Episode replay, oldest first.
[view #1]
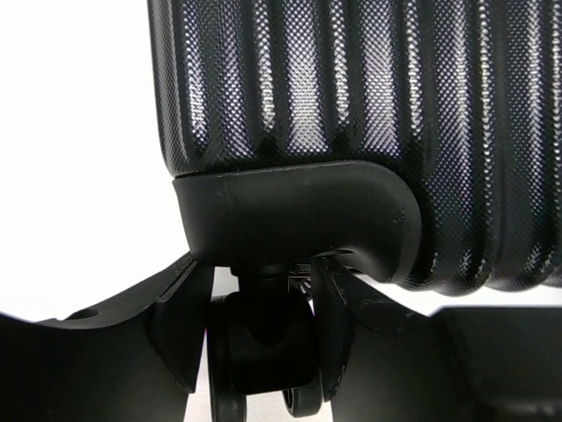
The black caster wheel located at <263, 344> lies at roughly 0.128 m from the camera.
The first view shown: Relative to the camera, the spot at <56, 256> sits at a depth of 0.283 m.
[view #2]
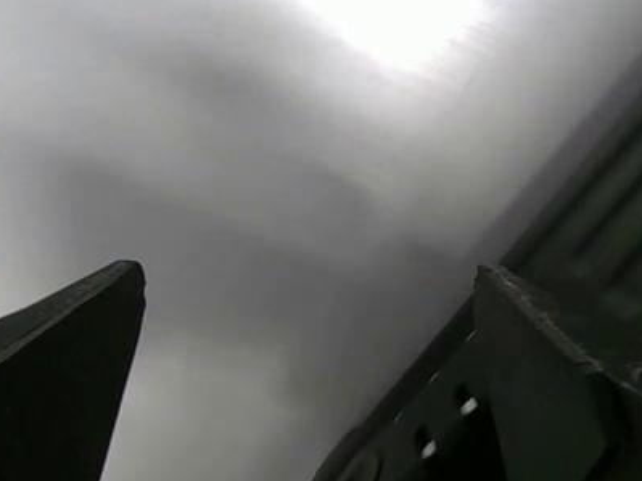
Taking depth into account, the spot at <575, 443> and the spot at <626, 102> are 0.157 m apart.
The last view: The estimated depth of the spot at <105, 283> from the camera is 0.130 m.
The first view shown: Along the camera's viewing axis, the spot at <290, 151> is 0.119 m out.
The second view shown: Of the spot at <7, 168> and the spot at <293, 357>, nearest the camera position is the spot at <7, 168>.
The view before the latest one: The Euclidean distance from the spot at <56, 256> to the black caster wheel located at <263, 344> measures 0.239 m.
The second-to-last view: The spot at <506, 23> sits 0.112 m from the camera.
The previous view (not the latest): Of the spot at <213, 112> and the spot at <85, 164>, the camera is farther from the spot at <85, 164>.
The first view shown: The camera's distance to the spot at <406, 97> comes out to 0.114 m.
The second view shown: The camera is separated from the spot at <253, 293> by 0.228 m.
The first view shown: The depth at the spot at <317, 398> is 0.132 m.
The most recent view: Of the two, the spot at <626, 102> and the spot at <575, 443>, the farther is the spot at <626, 102>.
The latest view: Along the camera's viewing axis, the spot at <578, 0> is 0.197 m out.
